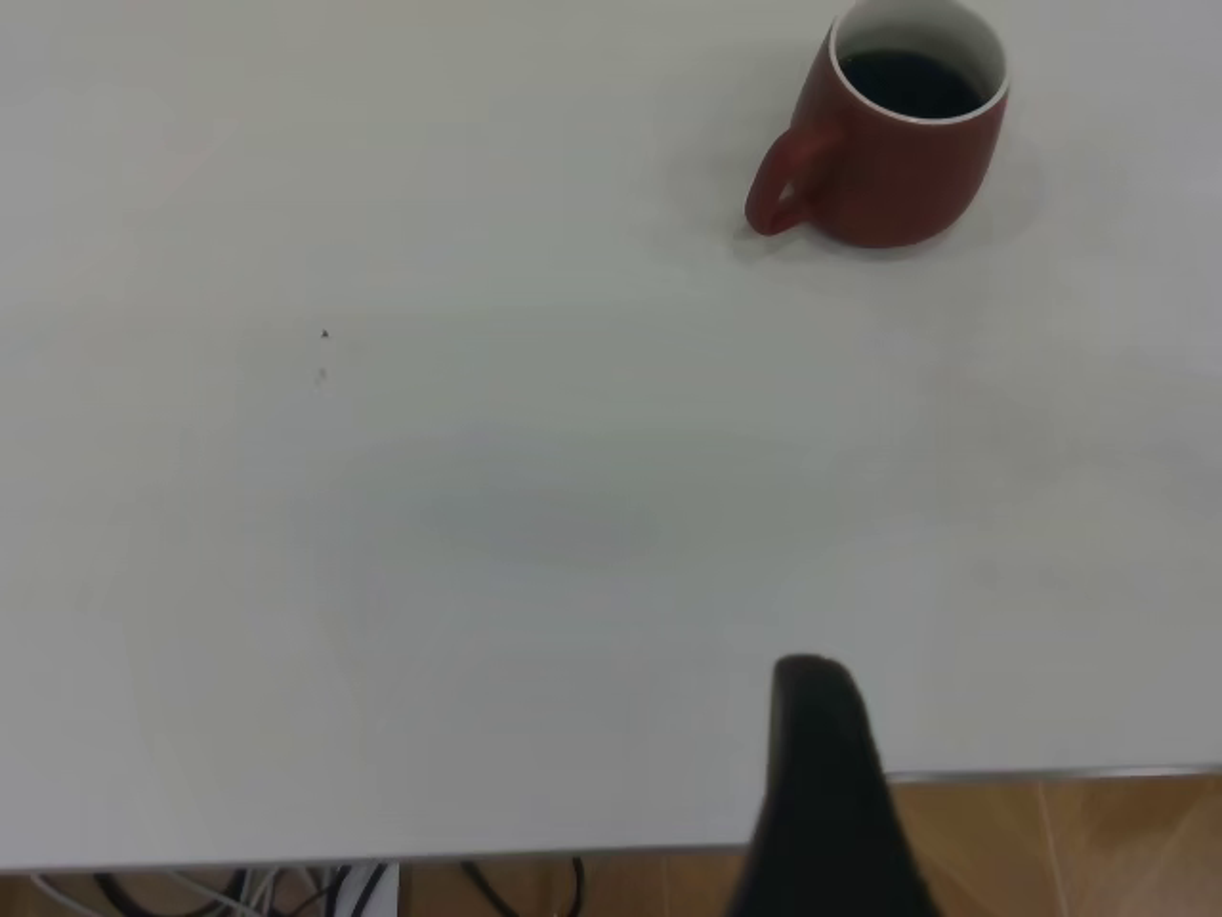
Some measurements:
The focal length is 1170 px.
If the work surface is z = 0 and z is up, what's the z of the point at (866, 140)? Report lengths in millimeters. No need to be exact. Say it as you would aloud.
Seventy-seven millimetres.
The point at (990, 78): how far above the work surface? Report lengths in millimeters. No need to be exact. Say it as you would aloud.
Eighty-six millimetres.
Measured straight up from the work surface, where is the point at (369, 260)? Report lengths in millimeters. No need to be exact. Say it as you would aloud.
Zero millimetres.
